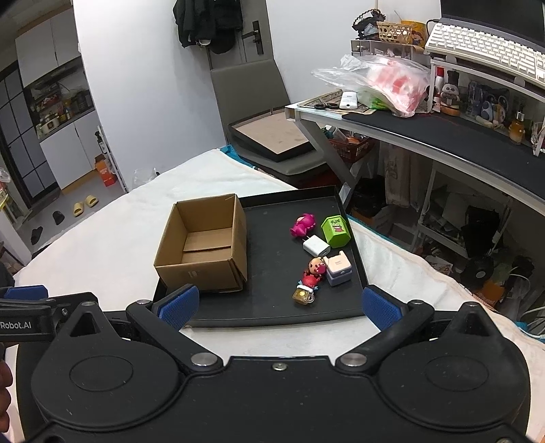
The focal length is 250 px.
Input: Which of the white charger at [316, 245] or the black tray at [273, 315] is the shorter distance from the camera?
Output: Looks like the black tray.
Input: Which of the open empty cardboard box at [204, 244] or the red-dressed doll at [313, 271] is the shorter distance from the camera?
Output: Looks like the red-dressed doll.
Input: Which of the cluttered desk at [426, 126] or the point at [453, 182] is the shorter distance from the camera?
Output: Looks like the cluttered desk at [426, 126].
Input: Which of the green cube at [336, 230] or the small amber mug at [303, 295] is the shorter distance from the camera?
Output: Looks like the small amber mug.
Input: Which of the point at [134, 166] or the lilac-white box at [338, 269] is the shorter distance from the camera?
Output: Looks like the lilac-white box at [338, 269].
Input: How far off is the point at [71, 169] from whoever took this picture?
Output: 203.2 centimetres from the camera.
